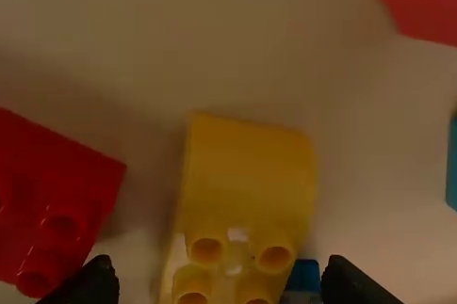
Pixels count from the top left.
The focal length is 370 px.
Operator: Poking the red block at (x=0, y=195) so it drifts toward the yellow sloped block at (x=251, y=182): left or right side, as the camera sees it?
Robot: left
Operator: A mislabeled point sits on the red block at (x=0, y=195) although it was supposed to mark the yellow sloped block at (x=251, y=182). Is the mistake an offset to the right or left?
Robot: left
